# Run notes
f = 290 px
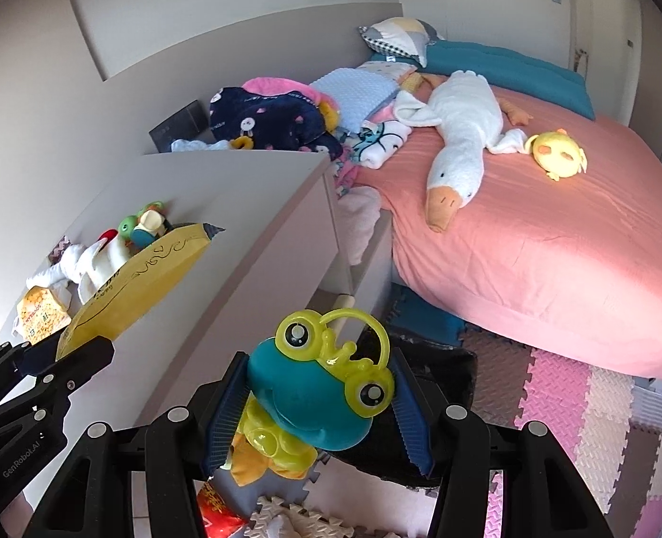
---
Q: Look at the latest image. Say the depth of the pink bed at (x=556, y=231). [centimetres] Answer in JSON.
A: {"value_cm": 57.9}
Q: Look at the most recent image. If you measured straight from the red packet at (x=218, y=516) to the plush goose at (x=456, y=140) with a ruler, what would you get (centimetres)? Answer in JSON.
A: {"value_cm": 128.9}
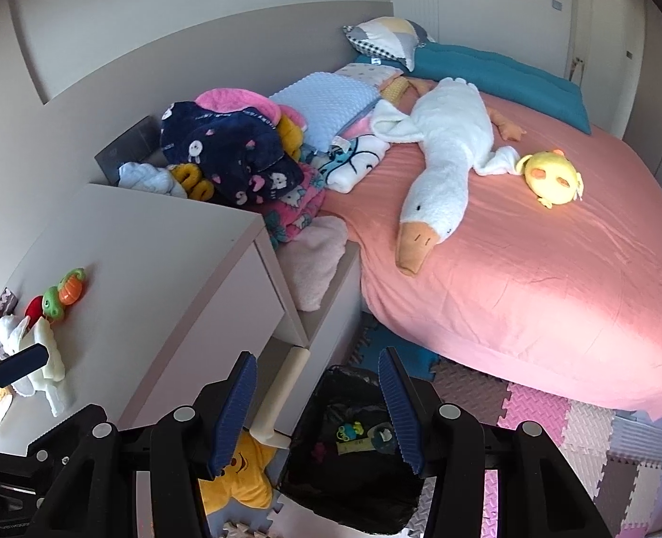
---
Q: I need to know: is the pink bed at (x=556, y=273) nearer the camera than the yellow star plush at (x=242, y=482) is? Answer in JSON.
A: {"value": true}
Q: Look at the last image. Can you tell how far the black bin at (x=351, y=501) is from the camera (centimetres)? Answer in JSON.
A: {"value_cm": 57.0}
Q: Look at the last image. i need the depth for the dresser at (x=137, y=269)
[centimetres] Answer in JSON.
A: {"value_cm": 25.9}
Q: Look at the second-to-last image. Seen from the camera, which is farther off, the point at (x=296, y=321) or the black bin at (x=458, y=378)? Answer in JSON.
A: {"value": "black bin at (x=458, y=378)"}
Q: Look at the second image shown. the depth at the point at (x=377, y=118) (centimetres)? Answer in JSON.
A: {"value_cm": 77.5}
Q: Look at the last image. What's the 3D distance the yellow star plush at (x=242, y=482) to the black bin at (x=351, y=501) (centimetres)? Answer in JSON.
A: {"value_cm": 31.8}
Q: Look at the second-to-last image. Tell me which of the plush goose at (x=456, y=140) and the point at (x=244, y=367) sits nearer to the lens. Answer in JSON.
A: {"value": "point at (x=244, y=367)"}
